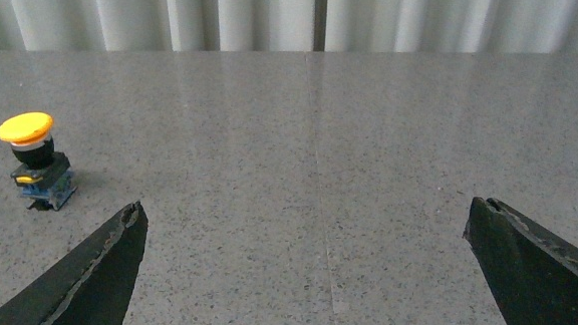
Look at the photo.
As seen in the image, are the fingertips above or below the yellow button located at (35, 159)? below
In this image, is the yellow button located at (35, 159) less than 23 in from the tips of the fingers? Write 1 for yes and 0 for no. 1
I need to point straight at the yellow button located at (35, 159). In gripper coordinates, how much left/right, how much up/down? left 7.4 in / down 4.4 in
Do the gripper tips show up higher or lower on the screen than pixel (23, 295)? higher
